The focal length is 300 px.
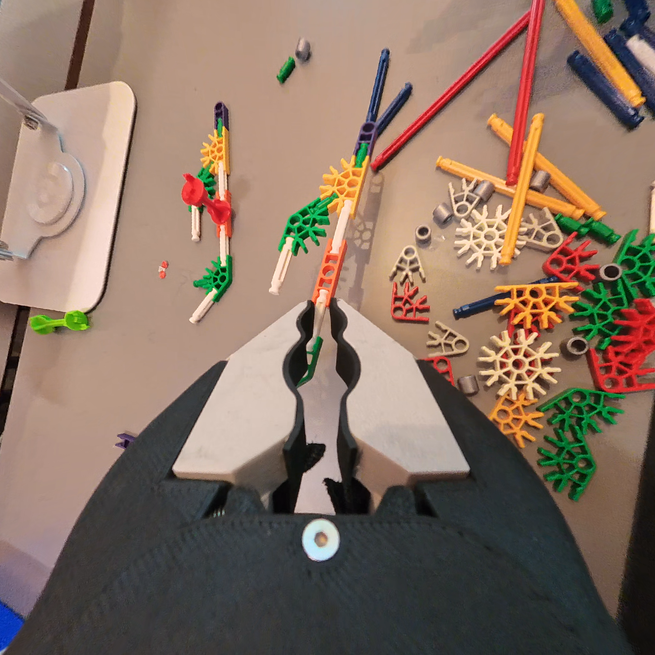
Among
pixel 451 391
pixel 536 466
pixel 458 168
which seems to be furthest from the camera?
pixel 458 168

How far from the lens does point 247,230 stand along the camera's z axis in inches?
9.24

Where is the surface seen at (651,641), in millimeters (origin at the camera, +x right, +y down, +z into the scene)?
(146, 142, 132)

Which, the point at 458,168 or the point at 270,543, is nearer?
the point at 270,543

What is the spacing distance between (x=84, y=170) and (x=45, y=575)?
15.03 inches

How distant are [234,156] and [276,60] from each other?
8.2 cm

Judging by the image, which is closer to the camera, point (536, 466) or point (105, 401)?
point (536, 466)

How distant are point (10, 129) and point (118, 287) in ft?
0.884

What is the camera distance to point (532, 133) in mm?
171

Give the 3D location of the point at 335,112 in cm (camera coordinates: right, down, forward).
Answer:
(0.6, -15.7, 22.2)

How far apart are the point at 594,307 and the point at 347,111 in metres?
0.203

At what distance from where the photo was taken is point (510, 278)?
0.578 feet

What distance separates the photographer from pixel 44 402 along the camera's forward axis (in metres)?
0.284

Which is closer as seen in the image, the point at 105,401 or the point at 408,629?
the point at 408,629

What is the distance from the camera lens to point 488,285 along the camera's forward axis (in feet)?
0.589

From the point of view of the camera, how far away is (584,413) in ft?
0.506

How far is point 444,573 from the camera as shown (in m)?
0.045

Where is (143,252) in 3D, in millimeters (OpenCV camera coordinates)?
(-164, -67, 265)

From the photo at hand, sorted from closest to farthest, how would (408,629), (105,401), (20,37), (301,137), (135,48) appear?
(408,629) → (301,137) → (105,401) → (135,48) → (20,37)

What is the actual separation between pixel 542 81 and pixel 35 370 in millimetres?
475

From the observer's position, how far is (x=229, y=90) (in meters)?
0.253

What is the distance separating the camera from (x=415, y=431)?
0.236ft

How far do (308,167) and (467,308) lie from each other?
15.3 centimetres
